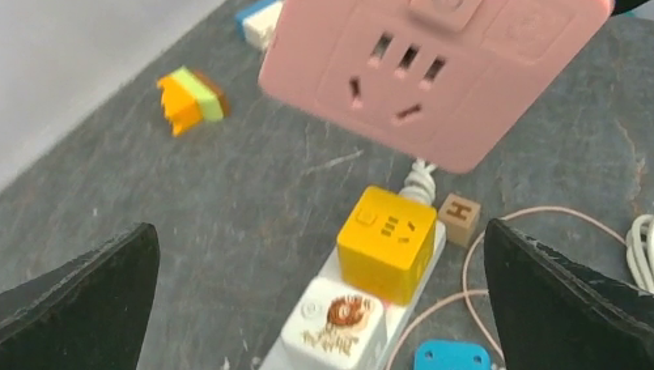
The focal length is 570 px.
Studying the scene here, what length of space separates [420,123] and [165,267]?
443 mm

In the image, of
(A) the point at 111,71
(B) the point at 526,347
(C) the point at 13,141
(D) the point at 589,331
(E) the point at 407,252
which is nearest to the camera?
(D) the point at 589,331

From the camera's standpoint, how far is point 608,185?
1.745ft

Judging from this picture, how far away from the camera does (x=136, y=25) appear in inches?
28.77

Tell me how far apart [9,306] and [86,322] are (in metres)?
0.016

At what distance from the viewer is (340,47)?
0.125 m

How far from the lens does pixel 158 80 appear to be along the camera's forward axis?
662 mm

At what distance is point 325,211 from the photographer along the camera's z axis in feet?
1.811

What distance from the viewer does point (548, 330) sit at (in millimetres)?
108

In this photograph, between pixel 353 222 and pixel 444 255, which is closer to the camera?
pixel 353 222

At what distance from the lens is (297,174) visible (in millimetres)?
587

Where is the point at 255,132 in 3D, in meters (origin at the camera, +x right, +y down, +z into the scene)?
(-0.080, -0.059, 0.635)

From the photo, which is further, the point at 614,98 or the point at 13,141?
the point at 13,141

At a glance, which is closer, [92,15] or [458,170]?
[458,170]

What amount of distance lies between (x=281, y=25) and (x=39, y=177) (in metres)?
0.595

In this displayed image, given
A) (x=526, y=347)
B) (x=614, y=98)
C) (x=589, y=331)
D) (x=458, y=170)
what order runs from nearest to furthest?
(x=589, y=331)
(x=526, y=347)
(x=458, y=170)
(x=614, y=98)

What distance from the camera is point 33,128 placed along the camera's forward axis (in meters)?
0.660

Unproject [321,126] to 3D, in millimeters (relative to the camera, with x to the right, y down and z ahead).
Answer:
(-7, -66, 629)

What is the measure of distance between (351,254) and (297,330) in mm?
72

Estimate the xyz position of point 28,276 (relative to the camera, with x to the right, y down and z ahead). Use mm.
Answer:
(-288, 88, 544)

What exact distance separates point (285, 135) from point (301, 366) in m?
0.295

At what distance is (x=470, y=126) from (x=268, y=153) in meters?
0.489

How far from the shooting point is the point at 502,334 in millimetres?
137
